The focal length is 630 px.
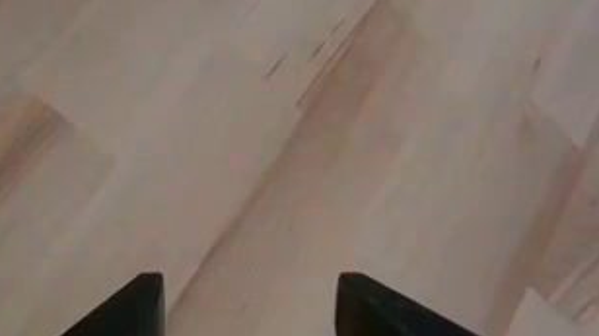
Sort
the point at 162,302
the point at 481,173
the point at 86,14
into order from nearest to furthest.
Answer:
the point at 162,302 < the point at 86,14 < the point at 481,173

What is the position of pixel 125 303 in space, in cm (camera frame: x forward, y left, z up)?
(8.8, 2.5, -2.0)

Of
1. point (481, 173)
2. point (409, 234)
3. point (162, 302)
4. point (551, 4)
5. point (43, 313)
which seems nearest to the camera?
point (162, 302)

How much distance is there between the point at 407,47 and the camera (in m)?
0.300

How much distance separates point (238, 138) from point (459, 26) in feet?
0.436

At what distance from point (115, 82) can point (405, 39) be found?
0.453 feet

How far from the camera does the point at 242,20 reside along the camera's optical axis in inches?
10.20

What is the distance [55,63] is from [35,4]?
0.022m

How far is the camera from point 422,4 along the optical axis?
308 millimetres

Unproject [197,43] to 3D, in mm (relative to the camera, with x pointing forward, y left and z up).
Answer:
(247, 41, 49)

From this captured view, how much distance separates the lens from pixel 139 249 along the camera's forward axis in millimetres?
223

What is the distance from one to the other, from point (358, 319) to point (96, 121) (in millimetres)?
156

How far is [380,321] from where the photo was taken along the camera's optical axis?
0.088 m

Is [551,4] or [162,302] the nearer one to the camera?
[162,302]

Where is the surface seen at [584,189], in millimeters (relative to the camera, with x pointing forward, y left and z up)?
(344, -143, -11)

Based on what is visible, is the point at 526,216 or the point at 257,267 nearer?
the point at 257,267

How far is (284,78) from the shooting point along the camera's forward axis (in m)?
0.265

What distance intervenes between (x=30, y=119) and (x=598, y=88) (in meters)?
0.293

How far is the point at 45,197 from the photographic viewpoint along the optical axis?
209 mm

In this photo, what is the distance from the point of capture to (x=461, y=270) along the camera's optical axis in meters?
0.297

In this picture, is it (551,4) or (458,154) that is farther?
(551,4)

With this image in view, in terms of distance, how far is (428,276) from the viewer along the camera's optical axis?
0.287 meters

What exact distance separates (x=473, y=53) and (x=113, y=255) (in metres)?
0.199
